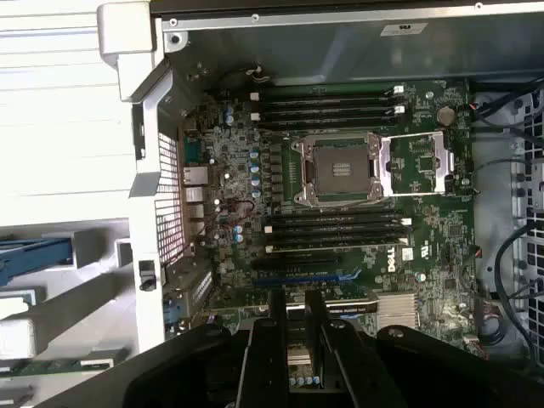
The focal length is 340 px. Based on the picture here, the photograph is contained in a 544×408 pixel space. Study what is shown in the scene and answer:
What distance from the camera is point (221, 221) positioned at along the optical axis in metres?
0.35

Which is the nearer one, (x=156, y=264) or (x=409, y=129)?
(x=156, y=264)

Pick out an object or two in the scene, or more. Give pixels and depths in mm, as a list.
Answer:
- green motherboard (340,239): 357 mm

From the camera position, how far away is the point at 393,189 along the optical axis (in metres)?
0.36

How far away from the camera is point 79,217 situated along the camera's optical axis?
0.38 m

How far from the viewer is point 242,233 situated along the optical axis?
357 mm

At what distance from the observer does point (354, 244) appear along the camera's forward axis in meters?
0.36

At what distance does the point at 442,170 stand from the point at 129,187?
1.084ft

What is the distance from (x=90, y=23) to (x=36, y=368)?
0.39 meters

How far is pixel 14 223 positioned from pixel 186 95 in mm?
271

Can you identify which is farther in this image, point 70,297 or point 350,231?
point 350,231

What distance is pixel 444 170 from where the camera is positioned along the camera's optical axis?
1.061 ft

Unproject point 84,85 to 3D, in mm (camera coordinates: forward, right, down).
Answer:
(372, -210, -137)

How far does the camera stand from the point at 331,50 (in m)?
0.27

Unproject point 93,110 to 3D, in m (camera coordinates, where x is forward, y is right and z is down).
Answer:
(0.373, -0.201, -0.109)

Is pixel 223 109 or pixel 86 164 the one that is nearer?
pixel 223 109

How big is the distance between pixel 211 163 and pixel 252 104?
7.2 cm

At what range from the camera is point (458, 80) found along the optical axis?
14.00 inches
